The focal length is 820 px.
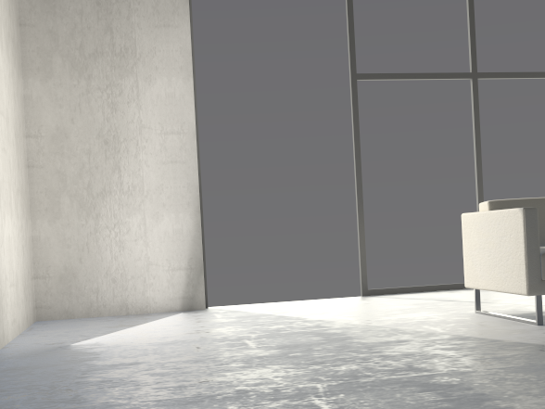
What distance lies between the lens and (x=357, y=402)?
2.43 metres

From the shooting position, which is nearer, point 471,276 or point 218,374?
point 218,374

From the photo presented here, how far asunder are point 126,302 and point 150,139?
47.3 inches

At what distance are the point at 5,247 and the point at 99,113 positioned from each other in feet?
5.31

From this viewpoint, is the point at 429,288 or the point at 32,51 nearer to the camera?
the point at 32,51

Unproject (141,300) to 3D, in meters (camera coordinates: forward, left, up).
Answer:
(6.02, 0.95, -0.70)

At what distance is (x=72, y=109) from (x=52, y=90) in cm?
19

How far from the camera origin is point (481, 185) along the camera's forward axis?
6.67 metres

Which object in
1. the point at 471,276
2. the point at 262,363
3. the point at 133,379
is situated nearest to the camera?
the point at 133,379

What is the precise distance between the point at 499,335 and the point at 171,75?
3.37 metres

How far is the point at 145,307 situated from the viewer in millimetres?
6025

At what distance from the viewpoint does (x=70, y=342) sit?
4.46 meters

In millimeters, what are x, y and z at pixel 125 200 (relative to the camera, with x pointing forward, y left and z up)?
(6036, 1062, 24)

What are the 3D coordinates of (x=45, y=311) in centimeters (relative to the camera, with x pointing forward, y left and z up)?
(591, 161, -76)

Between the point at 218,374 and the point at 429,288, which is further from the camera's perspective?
the point at 429,288

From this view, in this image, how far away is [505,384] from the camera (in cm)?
257

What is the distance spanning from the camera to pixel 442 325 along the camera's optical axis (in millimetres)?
4263

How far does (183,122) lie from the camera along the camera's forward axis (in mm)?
6131

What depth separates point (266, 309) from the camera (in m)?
5.82

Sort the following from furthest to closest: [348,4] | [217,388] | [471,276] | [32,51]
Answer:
[348,4]
[32,51]
[471,276]
[217,388]

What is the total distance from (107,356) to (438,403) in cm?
192

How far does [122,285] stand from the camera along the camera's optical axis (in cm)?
600

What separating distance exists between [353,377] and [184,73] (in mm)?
3753
